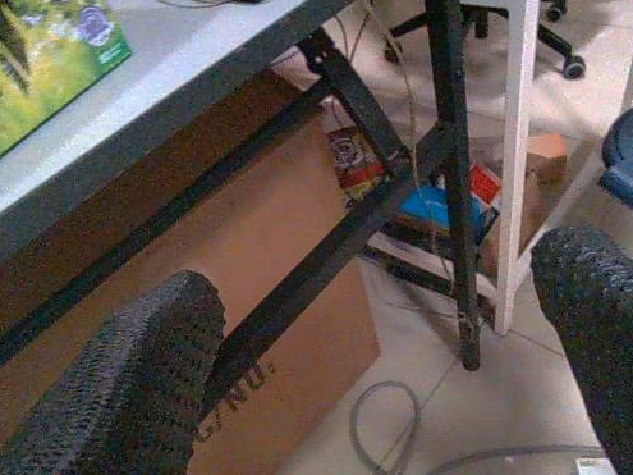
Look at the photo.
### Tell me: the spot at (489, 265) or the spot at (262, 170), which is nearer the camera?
The spot at (262, 170).

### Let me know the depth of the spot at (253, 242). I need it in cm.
52.1 cm.

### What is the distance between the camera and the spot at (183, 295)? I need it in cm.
8.7 cm.

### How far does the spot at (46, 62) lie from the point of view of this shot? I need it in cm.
24.3 cm.

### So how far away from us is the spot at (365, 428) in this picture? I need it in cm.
84.3 cm.

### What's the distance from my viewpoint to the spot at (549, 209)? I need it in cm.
102.7 cm.

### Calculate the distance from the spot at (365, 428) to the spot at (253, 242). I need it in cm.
46.6 cm.

